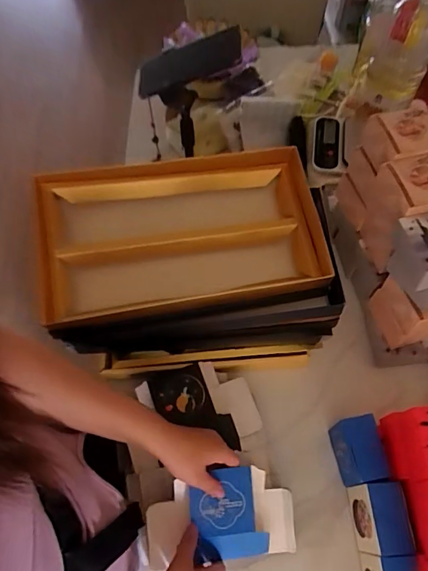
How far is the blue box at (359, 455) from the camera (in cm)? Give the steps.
Edges: (348, 418), (368, 483)
True size ≈ 10.0 cm
Apparent size = √((368 - 348)² + (483 - 418)²) = 68 px
Focal length ≈ 430 px
Depth = focal length × true size / apparent size = 430 × 10.0 / 68 = 63.2 cm
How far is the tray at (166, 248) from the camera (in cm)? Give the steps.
Edges: (38, 255), (320, 220)
True size ≈ 41.1 cm
Apparent size = √((320 - 38)² + (255 - 220)²) = 284 px
Depth = focal length × true size / apparent size = 430 × 41.1 / 284 = 62.2 cm
